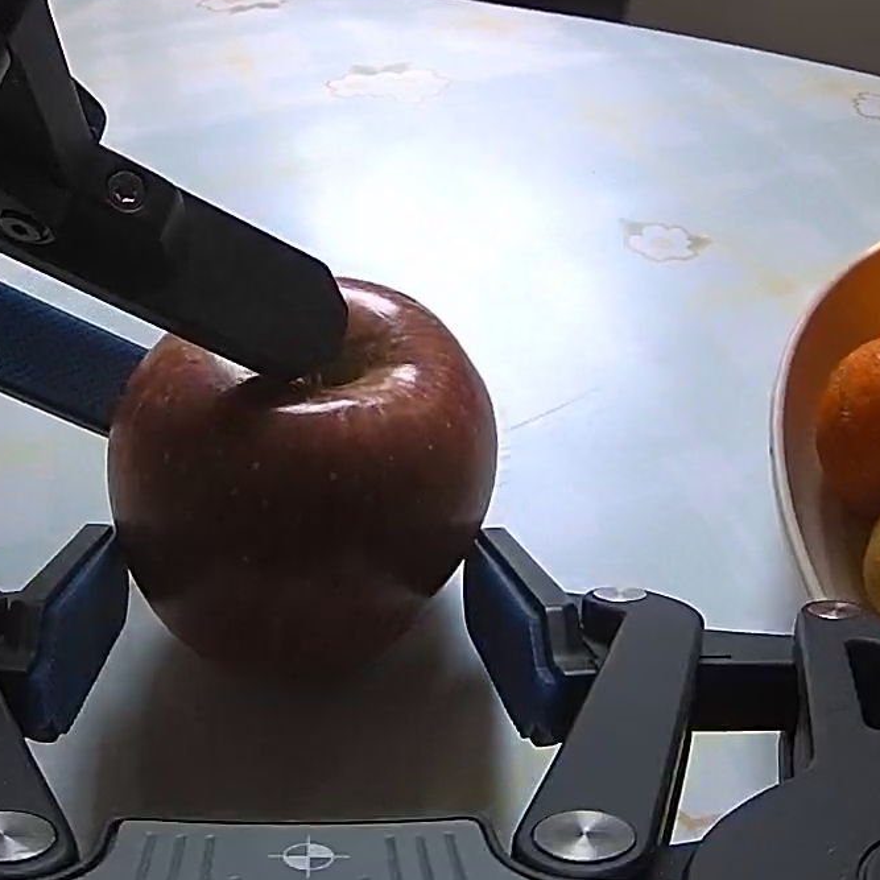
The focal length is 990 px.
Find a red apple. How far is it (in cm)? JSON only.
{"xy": [286, 523], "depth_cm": 11.5}
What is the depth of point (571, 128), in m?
0.317
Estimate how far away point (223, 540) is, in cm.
11.7
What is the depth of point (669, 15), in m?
0.953
